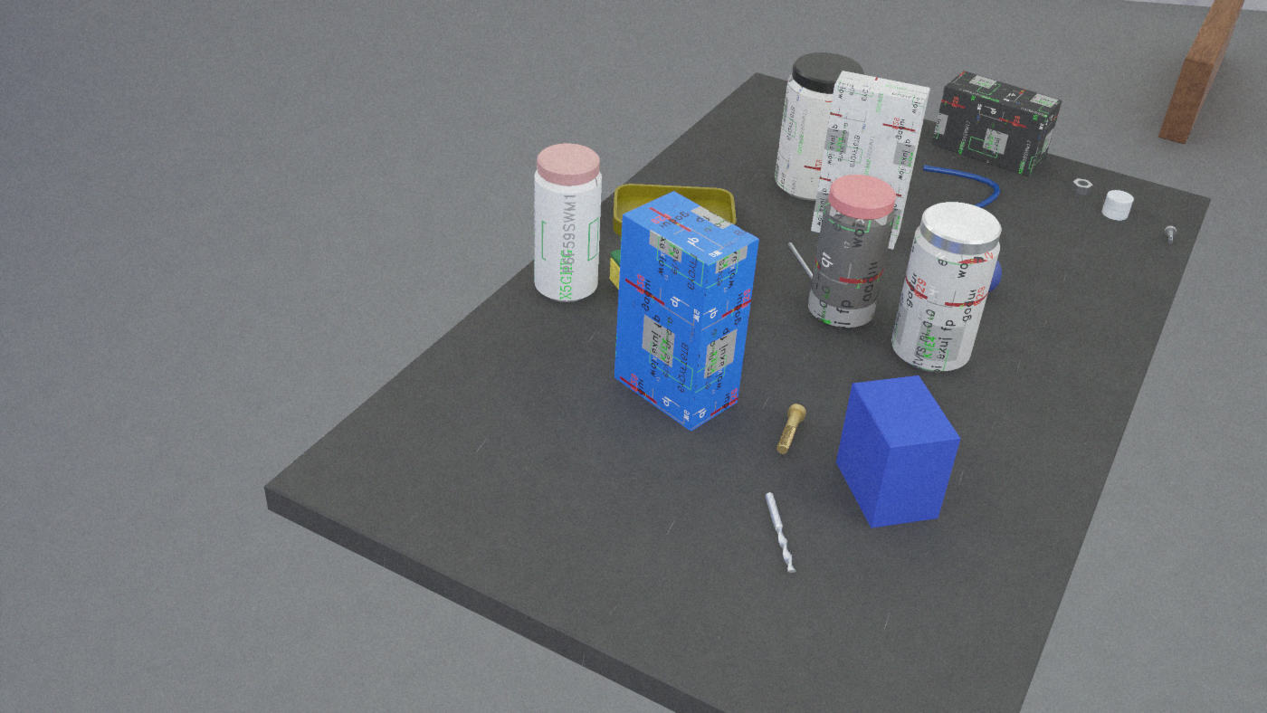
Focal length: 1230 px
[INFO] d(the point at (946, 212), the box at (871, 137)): 18 cm
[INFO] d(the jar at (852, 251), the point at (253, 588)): 135 cm
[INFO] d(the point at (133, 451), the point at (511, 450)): 154 cm
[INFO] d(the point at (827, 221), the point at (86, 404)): 180 cm
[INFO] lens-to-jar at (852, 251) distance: 113 cm
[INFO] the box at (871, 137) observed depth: 124 cm
